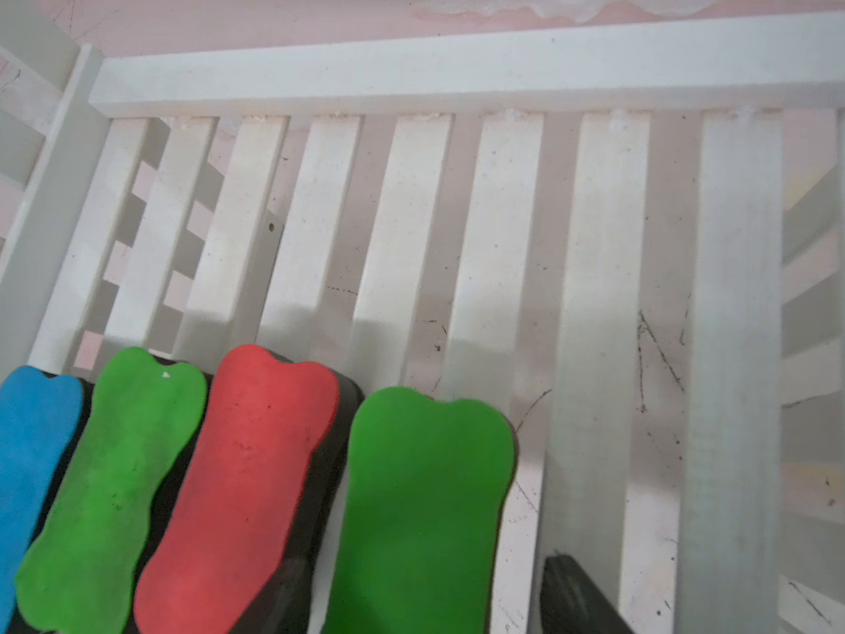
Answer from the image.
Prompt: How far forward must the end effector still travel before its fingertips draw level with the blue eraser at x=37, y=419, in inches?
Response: 2

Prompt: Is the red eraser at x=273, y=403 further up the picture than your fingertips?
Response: yes

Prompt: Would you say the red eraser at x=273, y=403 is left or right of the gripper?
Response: left

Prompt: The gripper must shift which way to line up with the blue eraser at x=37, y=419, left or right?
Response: left

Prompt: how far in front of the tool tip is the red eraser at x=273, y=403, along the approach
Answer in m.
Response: 0.03

